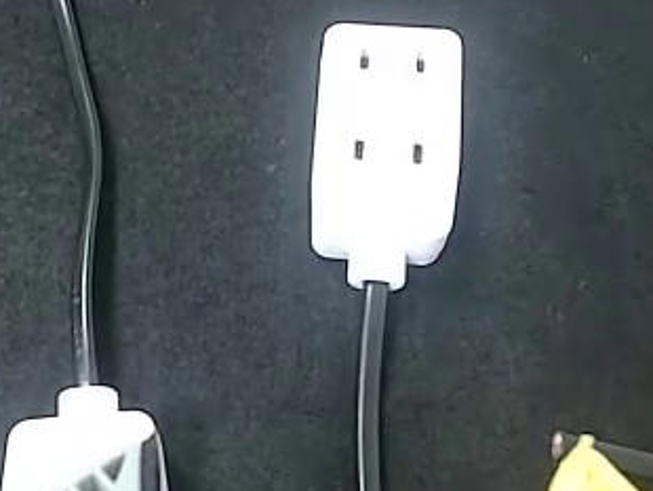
(1) I'd like to know the width of the white two-socket outlet at (388, 79). Round it. Tell me briefly.
Solution: Somewhere near 3 centimetres.
